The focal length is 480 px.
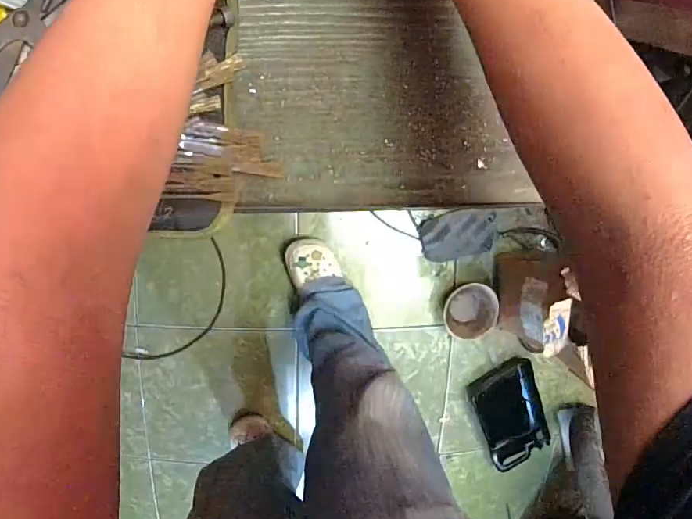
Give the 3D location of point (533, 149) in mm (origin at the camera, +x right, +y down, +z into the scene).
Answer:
(101, -56, 240)

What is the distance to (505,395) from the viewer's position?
1249 millimetres

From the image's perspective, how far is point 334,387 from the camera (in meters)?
0.808

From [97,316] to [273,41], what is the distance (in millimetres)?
266

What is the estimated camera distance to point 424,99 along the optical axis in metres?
0.373

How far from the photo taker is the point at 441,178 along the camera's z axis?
38.6cm

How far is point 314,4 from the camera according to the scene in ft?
1.138

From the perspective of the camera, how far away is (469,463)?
1.306m

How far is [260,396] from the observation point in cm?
120.6

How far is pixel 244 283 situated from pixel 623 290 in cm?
101.4

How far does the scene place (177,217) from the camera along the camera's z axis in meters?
0.330

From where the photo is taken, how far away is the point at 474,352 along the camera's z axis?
4.084 ft

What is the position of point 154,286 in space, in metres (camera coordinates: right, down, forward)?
(-0.459, 0.075, 1.106)

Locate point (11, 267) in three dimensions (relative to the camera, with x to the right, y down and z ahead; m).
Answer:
(-0.111, 0.007, 0.134)
